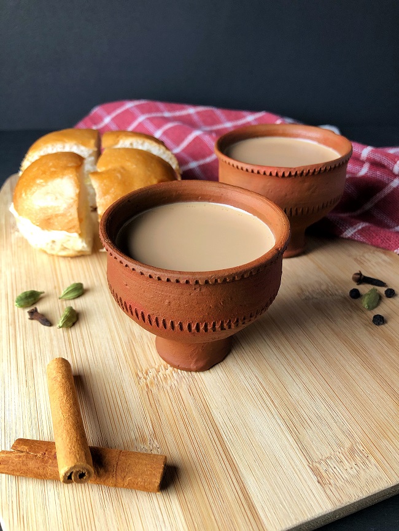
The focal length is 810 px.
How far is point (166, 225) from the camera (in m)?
0.363
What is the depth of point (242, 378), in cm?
36.6
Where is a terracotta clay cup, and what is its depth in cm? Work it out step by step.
Position in the image: (193, 295)
Edge pixels: (184, 181), (202, 368)
Span in the image = sqrt((202 - 184)**2 + (368 - 181)**2) = 188 px
Real span ~ 7.7 cm
Distance from the camera = focal length * real span / span in the image = 810 * 7.7 / 188 = 33.2 cm
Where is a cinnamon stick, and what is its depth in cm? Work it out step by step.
Position in the image: (68, 425)
Edge pixels: (56, 357), (78, 482)
Span in the image = sqrt((78 - 56)**2 + (482 - 357)**2) = 127 px
Real span ~ 5.1 cm
Distance from the camera = focal length * real span / span in the image = 810 * 5.1 / 127 = 32.5 cm
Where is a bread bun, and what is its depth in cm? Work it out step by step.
Position in the image: (54, 205)
Edge pixels: (45, 155), (64, 255)
Span in the image = sqrt((64 - 45)**2 + (255 - 155)**2) = 102 px
Real span ~ 5.5 cm
Distance from the camera = focal length * real span / span in the image = 810 * 5.5 / 102 = 43.7 cm
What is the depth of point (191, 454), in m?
0.331
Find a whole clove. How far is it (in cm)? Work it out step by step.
Position in the image: (366, 279)
Edge pixels: (352, 276), (386, 284)
Span in the image = sqrt((386 - 352)**2 + (284 - 276)**2) = 35 px
Real span ~ 1.9 cm
Distance from the camera = focal length * real span / span in the image = 810 * 1.9 / 35 = 44.0 cm
